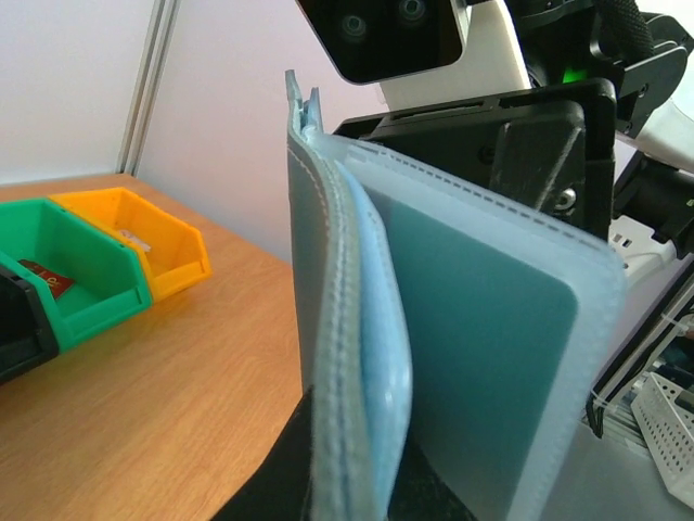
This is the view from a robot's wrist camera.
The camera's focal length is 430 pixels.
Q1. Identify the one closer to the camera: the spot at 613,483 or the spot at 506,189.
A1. the spot at 506,189

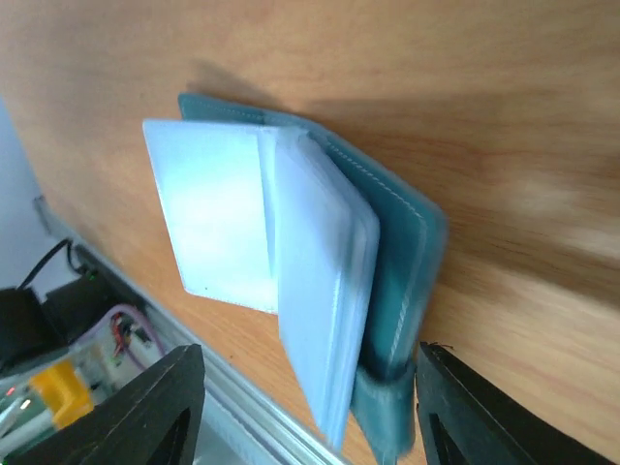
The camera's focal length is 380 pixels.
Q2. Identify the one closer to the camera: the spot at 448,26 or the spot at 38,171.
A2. the spot at 448,26

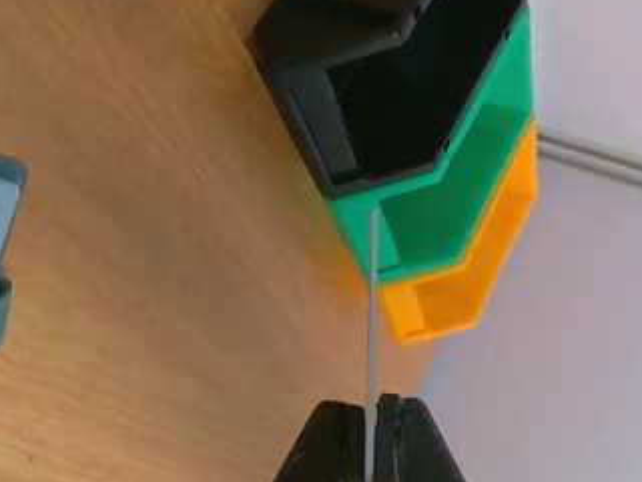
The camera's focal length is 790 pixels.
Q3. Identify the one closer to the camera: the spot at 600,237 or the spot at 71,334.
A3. the spot at 71,334

